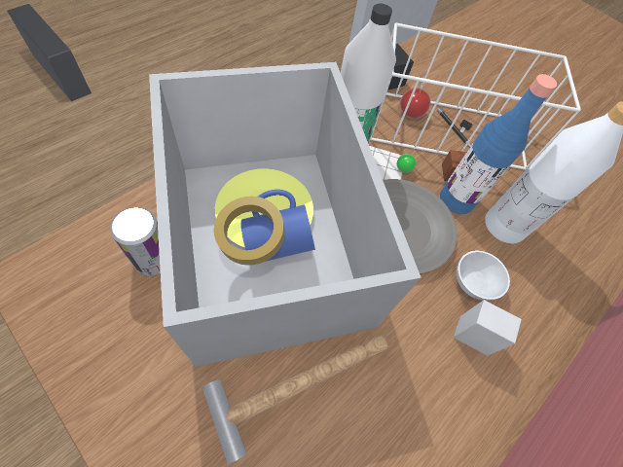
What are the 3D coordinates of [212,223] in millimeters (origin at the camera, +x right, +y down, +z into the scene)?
(-185, -19, 725)

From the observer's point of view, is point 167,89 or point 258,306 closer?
point 258,306

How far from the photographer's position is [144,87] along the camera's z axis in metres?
2.043

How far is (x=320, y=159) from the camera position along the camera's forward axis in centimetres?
79.7

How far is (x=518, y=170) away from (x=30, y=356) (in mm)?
996

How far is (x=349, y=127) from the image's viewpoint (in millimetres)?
596

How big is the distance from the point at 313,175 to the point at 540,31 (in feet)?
3.005

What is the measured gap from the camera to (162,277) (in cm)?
43.8

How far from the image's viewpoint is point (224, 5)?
8.089 feet

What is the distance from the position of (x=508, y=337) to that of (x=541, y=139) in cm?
57.8

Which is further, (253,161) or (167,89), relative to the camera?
(253,161)

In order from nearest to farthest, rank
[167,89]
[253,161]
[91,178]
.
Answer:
[167,89] → [253,161] → [91,178]

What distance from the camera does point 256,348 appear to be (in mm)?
592

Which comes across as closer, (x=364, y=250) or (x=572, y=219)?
(x=364, y=250)

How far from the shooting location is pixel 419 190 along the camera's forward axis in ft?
2.619

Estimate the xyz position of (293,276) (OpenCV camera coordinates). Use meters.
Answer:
(-0.032, 0.077, 0.689)

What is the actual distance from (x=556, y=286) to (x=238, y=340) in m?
0.608

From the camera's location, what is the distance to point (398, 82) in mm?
958

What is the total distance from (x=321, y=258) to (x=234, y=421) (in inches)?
11.94

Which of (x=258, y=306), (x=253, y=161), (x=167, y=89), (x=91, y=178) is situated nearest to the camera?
(x=258, y=306)

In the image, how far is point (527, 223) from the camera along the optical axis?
0.713 metres

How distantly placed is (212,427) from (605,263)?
0.798 meters

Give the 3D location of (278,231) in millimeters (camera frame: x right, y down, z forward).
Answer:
(-49, -4, 586)
